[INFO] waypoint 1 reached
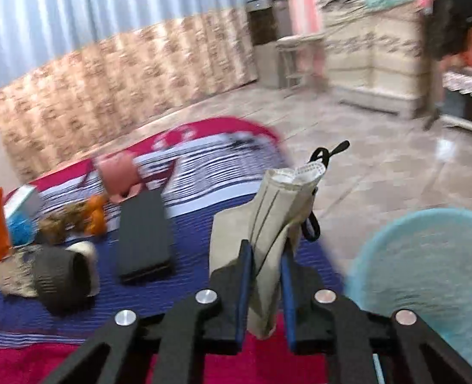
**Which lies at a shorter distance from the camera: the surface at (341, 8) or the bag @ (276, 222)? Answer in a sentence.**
The bag @ (276, 222) is closer.

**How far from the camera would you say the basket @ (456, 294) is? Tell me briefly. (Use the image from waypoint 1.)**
Approximately 0.27 meters.

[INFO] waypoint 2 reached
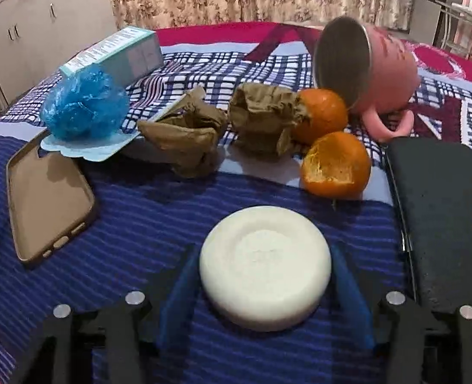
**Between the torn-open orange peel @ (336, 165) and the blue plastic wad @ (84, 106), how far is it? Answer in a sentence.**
I'd say 0.18 meters.

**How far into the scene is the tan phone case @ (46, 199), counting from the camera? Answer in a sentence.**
It's roughly 0.17 meters from the lens.

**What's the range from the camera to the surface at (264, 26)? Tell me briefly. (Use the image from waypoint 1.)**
2.38 meters or so.

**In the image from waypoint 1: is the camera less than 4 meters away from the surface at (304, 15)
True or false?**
true

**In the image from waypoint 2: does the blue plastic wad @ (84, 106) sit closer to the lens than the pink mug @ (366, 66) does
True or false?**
false

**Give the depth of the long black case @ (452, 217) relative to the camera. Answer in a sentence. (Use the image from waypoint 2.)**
Its depth is about 0.11 meters.

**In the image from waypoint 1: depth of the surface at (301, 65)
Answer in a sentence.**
The surface at (301, 65) sits about 2.45 meters away.

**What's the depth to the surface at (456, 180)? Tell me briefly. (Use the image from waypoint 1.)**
About 0.95 meters from the camera.

